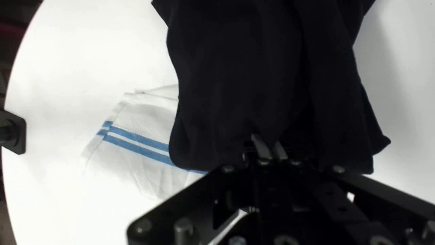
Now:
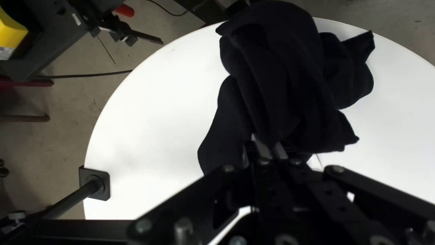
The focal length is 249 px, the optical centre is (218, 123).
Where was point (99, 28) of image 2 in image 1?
out of view
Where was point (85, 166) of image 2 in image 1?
[5, 108]
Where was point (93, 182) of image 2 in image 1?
[7, 128]
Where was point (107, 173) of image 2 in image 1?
[24, 120]
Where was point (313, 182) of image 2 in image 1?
on the gripper
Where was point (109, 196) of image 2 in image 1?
[24, 150]
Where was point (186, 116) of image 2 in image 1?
[108, 56]
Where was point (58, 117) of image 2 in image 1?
hidden
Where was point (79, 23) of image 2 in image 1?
out of view
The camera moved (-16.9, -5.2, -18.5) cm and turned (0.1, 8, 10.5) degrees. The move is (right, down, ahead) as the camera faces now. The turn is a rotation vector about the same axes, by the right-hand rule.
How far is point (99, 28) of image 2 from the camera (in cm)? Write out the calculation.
Match in image 1: out of view, so can't triangulate
Estimated depth ≈ 38.3 cm
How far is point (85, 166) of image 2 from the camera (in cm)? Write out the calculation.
Match in image 1: (5, 108)
Lens distortion: small
Corrected for the turn = (5, 108) rotated by (-0.1, -8, -10.5) degrees = (-63, 155)
Shift in x = -63 − 85 = -148 px
Pixels from centre = -63 − 218 = -281 px
Depth = (focal length × move right − pixels from centre × move ahead) ÷ shift = (249 × (-16.9) − (-281) × (-18.5)) ÷ (-148) = (-4208.1 − 5198.5) ÷ (-148) = -9406.6 ÷ (-148) = 63.6 cm
